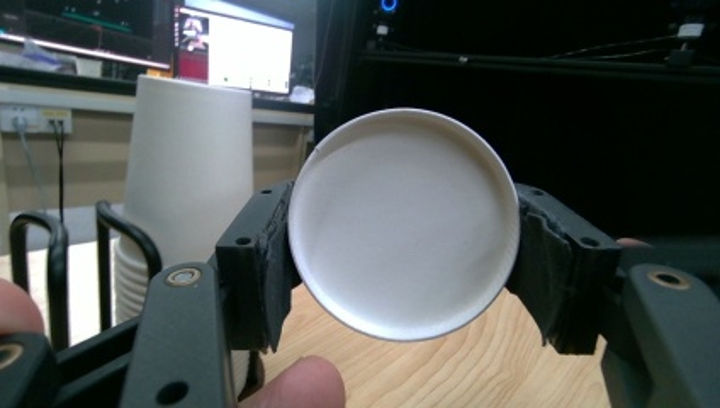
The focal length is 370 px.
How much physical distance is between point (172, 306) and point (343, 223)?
0.048 m

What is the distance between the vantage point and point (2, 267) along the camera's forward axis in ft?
1.128

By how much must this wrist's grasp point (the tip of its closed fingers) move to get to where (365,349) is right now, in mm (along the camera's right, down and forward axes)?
(-5, 117, 203)

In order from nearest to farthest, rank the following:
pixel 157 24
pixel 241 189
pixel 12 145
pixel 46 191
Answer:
pixel 241 189 → pixel 12 145 → pixel 46 191 → pixel 157 24

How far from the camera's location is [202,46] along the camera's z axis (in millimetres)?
1805

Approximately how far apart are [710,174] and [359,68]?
118.5 centimetres

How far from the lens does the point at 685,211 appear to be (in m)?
0.926

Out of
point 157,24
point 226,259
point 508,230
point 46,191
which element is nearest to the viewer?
point 226,259

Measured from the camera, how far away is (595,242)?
0.072 m

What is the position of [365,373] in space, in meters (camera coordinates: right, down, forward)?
(0.005, 0.133, 0.289)

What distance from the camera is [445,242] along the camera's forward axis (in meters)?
0.097

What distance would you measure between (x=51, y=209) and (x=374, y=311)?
5.085ft

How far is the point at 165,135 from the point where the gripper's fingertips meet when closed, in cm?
12.1

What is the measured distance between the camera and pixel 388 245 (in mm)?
98

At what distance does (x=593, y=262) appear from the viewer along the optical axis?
7.0cm

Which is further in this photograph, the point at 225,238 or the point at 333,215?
the point at 333,215

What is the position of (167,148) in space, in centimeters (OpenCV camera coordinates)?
(-8.9, -2.6, 17.0)

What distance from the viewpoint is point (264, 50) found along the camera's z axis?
2.015 metres

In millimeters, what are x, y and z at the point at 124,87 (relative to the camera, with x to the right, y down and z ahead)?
(-629, -312, 978)

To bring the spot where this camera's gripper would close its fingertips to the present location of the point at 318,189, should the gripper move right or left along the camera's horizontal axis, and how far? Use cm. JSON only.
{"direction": "left", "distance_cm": 2.1}

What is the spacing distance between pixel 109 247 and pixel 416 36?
4.837ft

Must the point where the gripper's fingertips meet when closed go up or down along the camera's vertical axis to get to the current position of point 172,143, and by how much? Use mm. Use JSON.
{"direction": "up", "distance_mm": 36}

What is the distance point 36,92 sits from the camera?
44.41 inches

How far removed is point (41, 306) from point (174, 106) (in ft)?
0.841

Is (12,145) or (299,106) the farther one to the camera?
(299,106)

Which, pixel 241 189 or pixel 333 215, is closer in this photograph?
pixel 333 215

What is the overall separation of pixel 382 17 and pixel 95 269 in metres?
1.413
